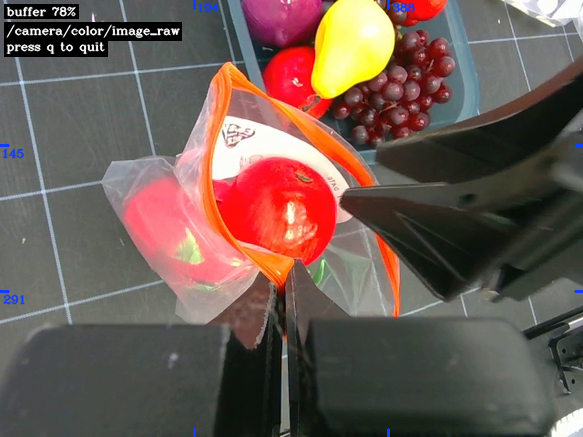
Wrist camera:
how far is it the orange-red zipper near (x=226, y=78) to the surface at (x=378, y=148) 10.9 cm
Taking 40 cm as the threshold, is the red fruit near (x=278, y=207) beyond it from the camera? nope
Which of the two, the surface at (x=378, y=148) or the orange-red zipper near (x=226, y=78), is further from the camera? the surface at (x=378, y=148)
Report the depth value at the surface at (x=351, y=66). 30.1 cm
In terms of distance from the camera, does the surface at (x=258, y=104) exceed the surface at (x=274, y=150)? nope
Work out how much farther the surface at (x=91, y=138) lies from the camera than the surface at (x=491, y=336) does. 31.4 cm
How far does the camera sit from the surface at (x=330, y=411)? 3.2 cm
